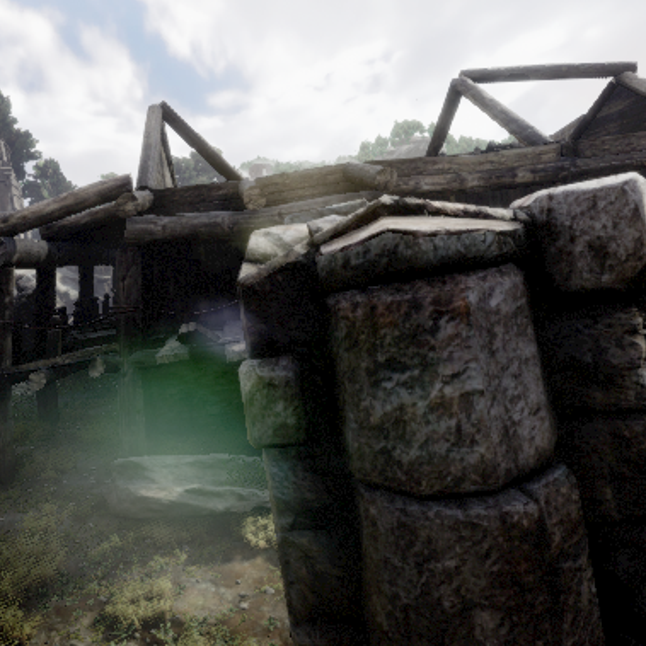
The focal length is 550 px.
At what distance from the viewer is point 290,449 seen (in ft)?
6.61

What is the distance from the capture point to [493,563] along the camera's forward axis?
1617 mm

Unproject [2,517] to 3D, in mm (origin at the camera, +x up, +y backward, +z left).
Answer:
(-2953, -7986, 4899)

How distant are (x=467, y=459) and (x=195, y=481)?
24.3ft

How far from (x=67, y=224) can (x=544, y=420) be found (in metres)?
11.5

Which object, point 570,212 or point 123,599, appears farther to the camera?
point 123,599

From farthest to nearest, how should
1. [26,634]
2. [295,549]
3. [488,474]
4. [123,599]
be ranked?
[123,599], [26,634], [295,549], [488,474]

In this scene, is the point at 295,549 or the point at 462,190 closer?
the point at 295,549

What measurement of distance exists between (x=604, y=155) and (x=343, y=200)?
263 inches

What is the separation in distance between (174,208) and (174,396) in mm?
3953

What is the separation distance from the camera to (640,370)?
179 centimetres

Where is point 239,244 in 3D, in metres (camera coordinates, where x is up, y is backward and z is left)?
(1.69, -11.37, 1.81)

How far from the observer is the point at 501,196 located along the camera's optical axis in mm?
12265

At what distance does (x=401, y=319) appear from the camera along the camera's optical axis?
1.62 metres

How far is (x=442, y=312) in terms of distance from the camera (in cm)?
161

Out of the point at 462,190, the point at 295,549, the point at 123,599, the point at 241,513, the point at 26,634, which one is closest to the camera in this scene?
the point at 295,549

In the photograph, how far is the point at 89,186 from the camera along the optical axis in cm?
898

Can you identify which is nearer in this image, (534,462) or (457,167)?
(534,462)

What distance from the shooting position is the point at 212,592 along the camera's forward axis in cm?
667

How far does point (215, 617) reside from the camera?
20.4ft

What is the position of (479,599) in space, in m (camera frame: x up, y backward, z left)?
(-0.74, -1.62, -0.41)

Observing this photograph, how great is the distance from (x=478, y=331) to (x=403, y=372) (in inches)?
9.3

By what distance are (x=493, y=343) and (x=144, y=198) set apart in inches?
363
